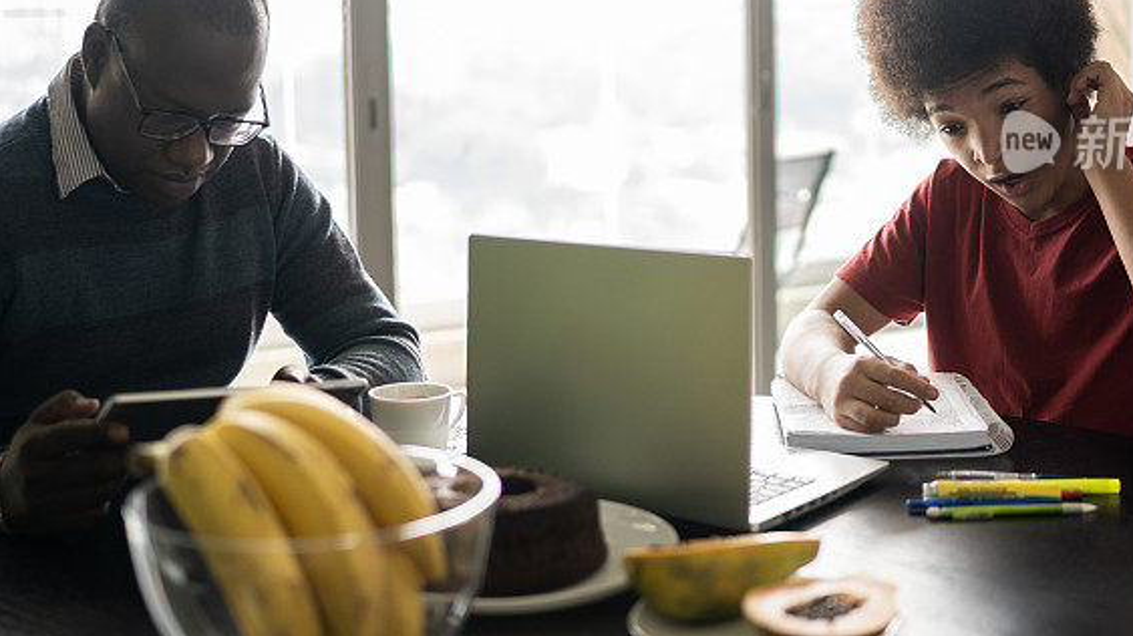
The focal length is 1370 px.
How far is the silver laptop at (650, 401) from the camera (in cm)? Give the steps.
Edge pixels: (465, 432), (886, 466)
Actual size parallel to the image plane ≈ 40.3 cm
Size in pixels = √((886 - 465)² + (466 - 432)²) = 422 px
Depth = focal length · actual size / size in pixels = 1370 · 40.3 / 422 = 130.8 cm
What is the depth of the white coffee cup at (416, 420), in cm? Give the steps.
Edge pixels: (368, 408), (464, 408)
Actual size parallel to the image plane ≈ 10.2 cm
Size in pixels = 464 - 368 = 96 px
Depth = focal length · actual size / size in pixels = 1370 · 10.2 / 96 = 145.6 cm
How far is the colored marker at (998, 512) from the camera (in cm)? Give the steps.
Edge pixels: (923, 515), (1095, 509)
Actual size parallel to the image plane ≈ 16.7 cm
Size in pixels = √((1095 - 923)² + (515 - 509)²) = 172 px
Depth = focal length · actual size / size in pixels = 1370 · 16.7 / 172 = 133.0 cm
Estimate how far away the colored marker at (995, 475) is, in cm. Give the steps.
Edge pixels: (934, 476), (1044, 476)
Actual size parallel to the image plane ≈ 11.4 cm
Size in pixels = 1044 - 934 = 110 px
Depth = focal length · actual size / size in pixels = 1370 · 11.4 / 110 = 142.0 cm
